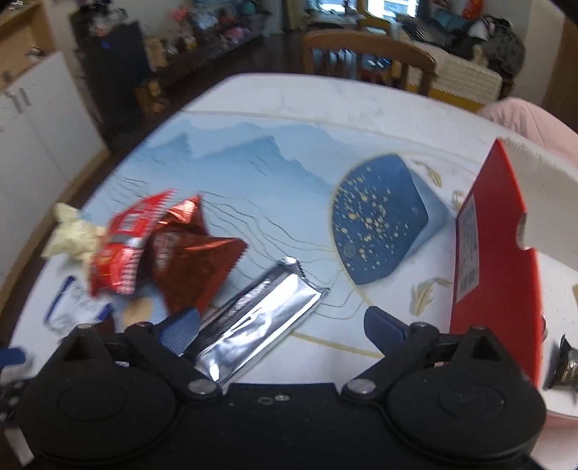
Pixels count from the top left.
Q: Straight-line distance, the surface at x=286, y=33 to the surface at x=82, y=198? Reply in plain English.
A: Roughly 396.4 centimeters.
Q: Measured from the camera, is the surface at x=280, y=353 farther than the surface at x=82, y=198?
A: nope
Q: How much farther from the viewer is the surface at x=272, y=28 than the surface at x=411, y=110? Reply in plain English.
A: 302.3 centimeters, approximately.
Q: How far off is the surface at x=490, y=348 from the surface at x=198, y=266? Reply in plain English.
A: They're about 17.4 centimeters apart.
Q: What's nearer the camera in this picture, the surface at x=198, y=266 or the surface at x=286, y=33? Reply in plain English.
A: The surface at x=198, y=266, I think.
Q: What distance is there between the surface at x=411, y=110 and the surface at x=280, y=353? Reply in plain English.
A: About 42.3 centimeters.
